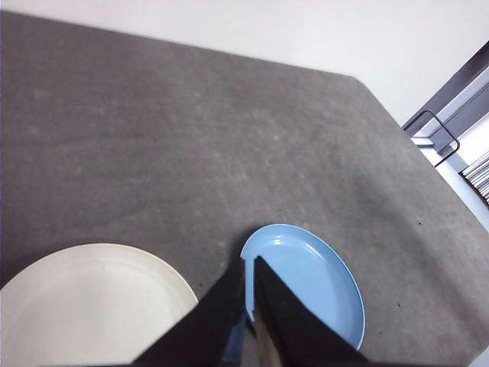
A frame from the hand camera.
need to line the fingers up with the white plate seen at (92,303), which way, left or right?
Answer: left
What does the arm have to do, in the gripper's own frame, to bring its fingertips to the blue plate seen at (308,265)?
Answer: right: 86 mm / down: 228 mm / forward: 343 mm
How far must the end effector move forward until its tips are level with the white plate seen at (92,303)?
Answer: 186 mm
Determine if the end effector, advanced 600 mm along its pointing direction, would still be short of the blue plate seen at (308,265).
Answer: no
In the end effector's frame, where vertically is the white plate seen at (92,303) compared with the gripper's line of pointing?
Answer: down: 168 mm
